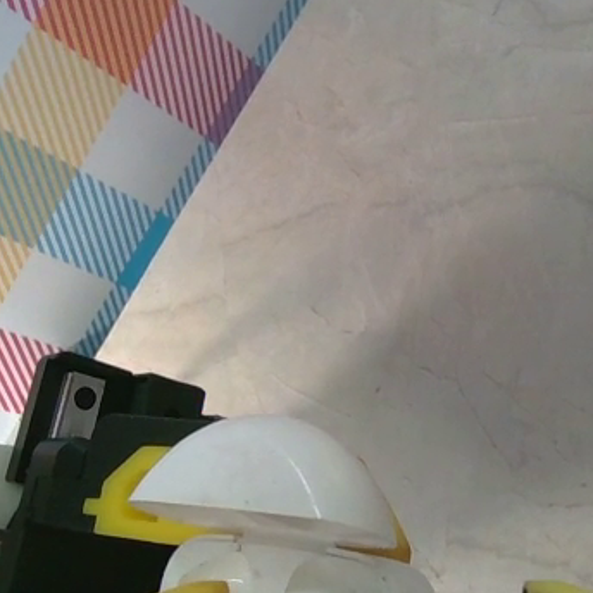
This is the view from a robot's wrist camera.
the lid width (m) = 0.02
